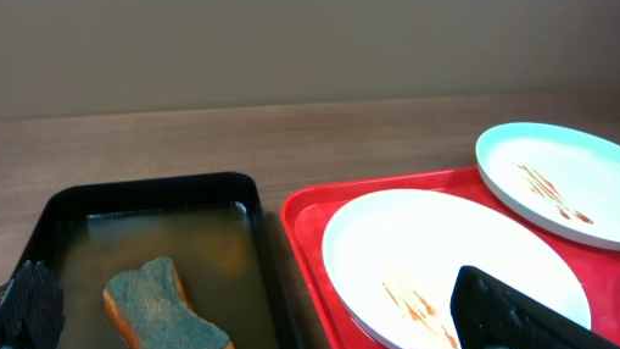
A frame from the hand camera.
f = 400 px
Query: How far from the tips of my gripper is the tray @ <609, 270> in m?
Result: 0.37 m
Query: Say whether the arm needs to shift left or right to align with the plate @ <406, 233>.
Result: right
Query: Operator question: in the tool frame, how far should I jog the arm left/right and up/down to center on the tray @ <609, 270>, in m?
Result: right by 0.29 m, then down by 0.16 m
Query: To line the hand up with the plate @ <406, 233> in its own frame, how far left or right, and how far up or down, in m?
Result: right by 0.13 m, then down by 0.15 m
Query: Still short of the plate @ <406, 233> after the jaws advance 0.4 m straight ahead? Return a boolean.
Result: false
